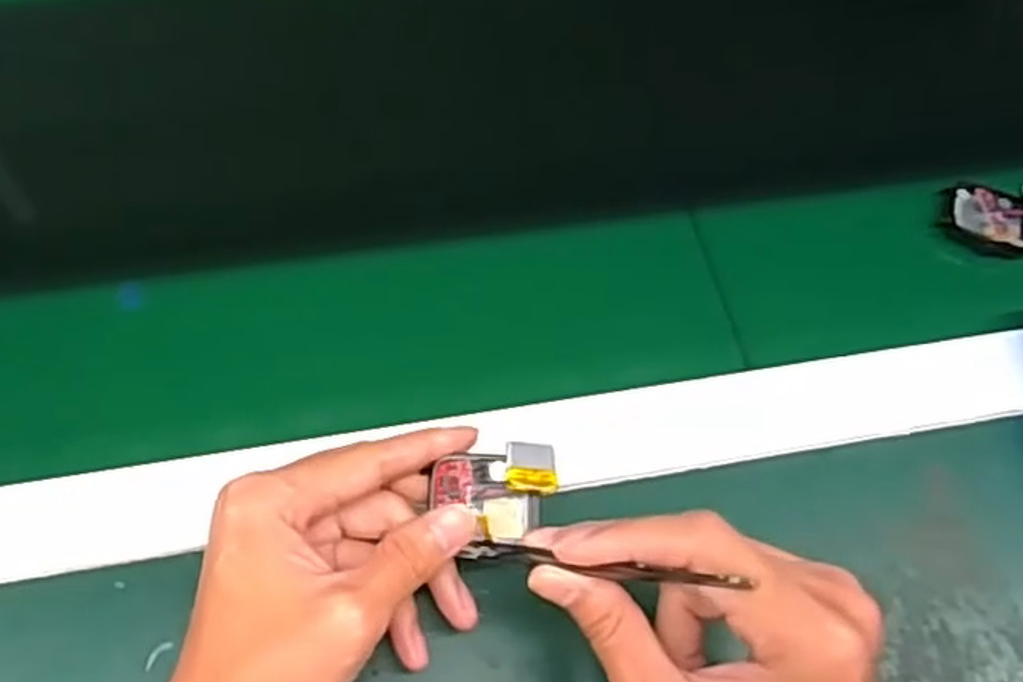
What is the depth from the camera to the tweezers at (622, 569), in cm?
31.5
